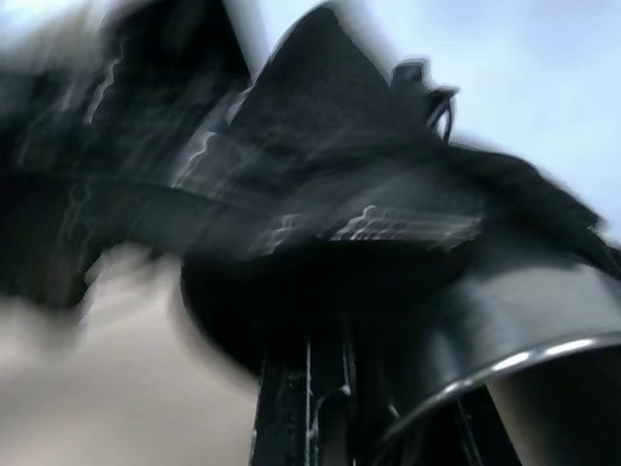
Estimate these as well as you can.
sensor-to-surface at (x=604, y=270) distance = 7cm
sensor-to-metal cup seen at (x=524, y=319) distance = 6cm
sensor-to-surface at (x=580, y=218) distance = 7cm
